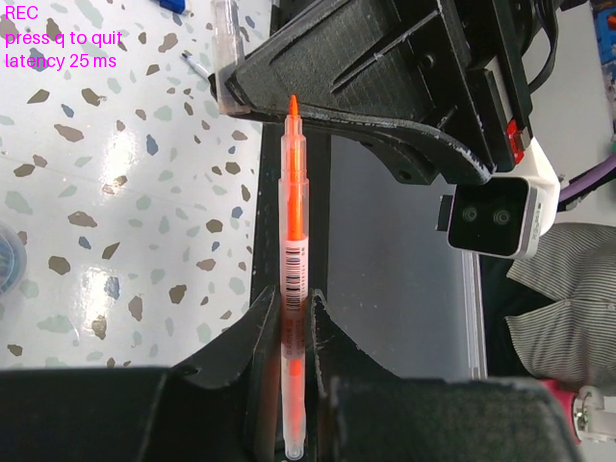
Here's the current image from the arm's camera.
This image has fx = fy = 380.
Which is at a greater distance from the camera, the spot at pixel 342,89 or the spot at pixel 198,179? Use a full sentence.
Between the spot at pixel 342,89 and the spot at pixel 198,179, the more distant from the lens is the spot at pixel 198,179.
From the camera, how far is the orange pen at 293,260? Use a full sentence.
Looking through the camera, the orange pen at 293,260 is about 128 mm away.
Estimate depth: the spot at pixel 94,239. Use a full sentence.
Looking through the camera, the spot at pixel 94,239 is about 305 mm away.
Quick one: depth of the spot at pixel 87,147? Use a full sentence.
From where the picture was taken, the spot at pixel 87,147 is about 311 mm away.
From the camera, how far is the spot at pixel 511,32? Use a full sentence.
From where the picture was taken, the spot at pixel 511,32 is about 148 mm away.
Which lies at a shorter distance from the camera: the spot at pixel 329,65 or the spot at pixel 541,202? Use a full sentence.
Of the spot at pixel 329,65 and the spot at pixel 541,202, nearest the camera position is the spot at pixel 329,65.
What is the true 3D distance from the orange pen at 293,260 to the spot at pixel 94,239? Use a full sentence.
Measured point to point, the orange pen at 293,260 and the spot at pixel 94,239 are 247 mm apart.
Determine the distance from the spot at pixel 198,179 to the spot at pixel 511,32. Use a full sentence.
The Euclidean distance from the spot at pixel 198,179 to the spot at pixel 511,32 measures 305 mm.
